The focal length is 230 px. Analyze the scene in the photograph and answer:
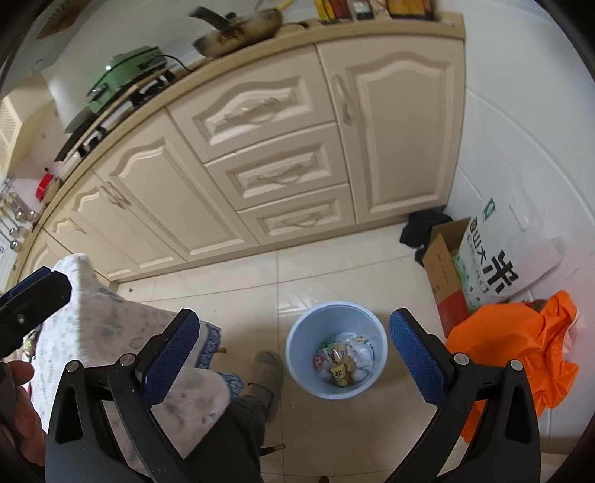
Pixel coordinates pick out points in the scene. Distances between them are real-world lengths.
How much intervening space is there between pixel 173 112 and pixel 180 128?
0.180 ft

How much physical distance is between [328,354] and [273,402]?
0.267m

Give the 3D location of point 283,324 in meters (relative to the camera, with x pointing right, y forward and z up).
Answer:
(-0.036, 0.878, -0.317)

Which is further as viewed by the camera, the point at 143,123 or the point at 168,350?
the point at 143,123

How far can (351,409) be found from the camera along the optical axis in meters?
0.614

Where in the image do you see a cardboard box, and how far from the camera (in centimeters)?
(446, 268), 60.8 centimeters

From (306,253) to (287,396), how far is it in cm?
61.1

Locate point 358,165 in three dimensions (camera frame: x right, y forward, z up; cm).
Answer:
(21.0, 68.3, 25.3)

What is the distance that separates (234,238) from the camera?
0.965 meters

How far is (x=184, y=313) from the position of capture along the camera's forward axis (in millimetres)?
101

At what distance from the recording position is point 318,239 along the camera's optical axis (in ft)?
3.345

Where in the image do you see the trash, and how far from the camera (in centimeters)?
(344, 360), 67.4 centimeters

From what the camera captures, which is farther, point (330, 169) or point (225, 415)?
point (330, 169)

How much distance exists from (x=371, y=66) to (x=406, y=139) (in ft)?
0.865

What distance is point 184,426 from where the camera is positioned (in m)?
0.204

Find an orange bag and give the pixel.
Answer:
(521, 346)

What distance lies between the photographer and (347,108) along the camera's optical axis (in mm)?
520

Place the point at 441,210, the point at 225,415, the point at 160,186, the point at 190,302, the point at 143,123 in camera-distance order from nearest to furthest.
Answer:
the point at 225,415 < the point at 143,123 < the point at 160,186 < the point at 441,210 < the point at 190,302

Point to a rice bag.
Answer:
(498, 256)

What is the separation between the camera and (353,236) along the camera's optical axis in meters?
1.003

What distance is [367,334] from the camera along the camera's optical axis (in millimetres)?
673
